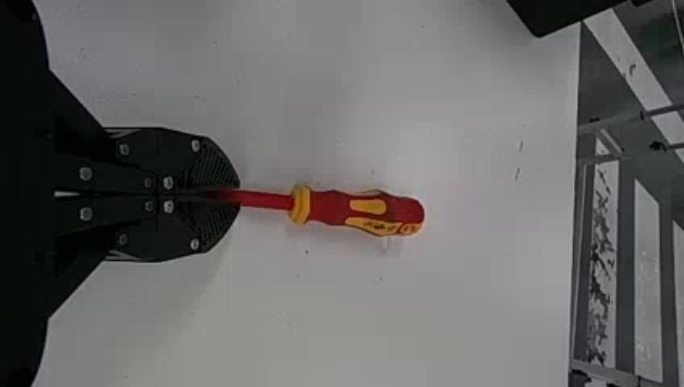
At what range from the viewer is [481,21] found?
1.318 feet

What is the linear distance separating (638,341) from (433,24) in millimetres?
3155

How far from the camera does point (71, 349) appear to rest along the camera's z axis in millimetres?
159

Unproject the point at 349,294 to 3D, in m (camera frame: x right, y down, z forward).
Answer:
(0.001, 0.074, 0.253)

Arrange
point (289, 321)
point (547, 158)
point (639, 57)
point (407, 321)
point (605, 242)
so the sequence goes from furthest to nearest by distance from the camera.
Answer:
1. point (639, 57)
2. point (605, 242)
3. point (547, 158)
4. point (407, 321)
5. point (289, 321)

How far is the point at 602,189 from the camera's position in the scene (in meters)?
2.44

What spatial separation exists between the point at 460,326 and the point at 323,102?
23.2cm

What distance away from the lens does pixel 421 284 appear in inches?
11.66

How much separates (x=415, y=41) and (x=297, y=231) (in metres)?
0.22

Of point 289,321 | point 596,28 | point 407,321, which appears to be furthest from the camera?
point 596,28

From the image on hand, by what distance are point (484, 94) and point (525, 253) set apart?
184 millimetres

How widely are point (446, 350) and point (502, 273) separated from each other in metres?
0.11

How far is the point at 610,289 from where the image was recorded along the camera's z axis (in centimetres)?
231.9

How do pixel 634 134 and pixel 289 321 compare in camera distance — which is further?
pixel 634 134

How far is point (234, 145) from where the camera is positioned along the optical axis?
217 mm

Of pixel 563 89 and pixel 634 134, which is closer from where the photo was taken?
pixel 563 89

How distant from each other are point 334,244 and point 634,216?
3.36 metres

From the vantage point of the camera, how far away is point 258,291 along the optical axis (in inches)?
8.44

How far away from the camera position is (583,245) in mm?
2166

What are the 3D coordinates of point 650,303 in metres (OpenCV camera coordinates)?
(2.355, 0.871, 2.697)

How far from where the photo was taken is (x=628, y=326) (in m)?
2.40

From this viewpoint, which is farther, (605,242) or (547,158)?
(605,242)

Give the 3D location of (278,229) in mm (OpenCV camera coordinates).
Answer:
(-45, 24, 227)
